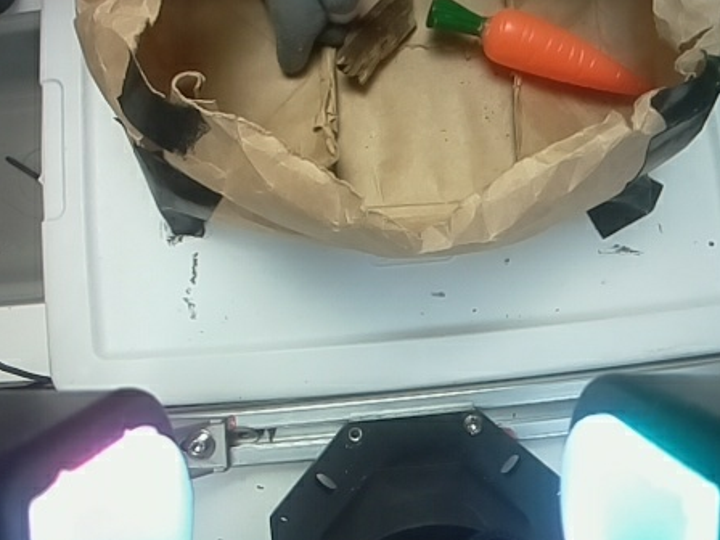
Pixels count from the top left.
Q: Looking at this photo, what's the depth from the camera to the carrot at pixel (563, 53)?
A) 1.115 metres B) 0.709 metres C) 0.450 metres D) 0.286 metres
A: D) 0.286 metres
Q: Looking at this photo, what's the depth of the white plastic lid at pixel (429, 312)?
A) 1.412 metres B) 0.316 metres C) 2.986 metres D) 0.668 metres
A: B) 0.316 metres
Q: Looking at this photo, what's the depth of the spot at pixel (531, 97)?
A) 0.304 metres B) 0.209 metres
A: A) 0.304 metres
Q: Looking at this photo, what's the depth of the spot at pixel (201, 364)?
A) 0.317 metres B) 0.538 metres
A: A) 0.317 metres
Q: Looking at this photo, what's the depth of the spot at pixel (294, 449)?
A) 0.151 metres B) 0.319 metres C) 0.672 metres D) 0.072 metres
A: B) 0.319 metres
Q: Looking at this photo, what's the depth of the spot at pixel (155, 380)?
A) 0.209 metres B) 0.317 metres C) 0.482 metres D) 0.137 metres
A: B) 0.317 metres
